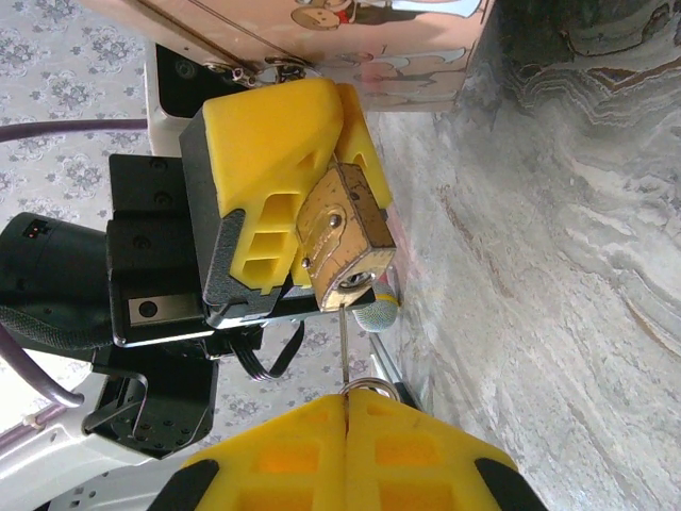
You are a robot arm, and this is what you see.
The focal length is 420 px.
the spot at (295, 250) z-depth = 5 in
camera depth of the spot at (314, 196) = 4 in
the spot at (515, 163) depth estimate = 8 in
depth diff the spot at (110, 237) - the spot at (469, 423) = -6 in
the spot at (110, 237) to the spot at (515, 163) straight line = 7 in
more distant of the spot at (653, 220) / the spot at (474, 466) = The spot at (653, 220)
